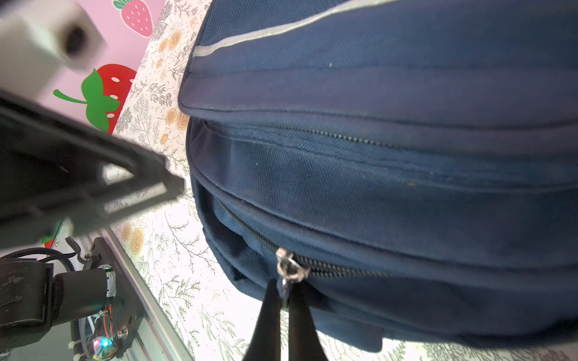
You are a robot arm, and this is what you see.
[request] In this picture, how far from the camera is the point at x=153, y=237?
1: 14.5 cm 2: 31.2 cm 3: 45.7 cm 4: 21.2 cm
[reply] 2
[request] In this picture, how far from the camera is the point at x=73, y=312?
1: 14.5 cm 2: 28.1 cm
[reply] 2
[request] In this picture, how far from the camera is the point at x=334, y=41?
1: 32.0 cm 2: 19.5 cm 3: 7.2 cm 4: 11.8 cm
[reply] 3
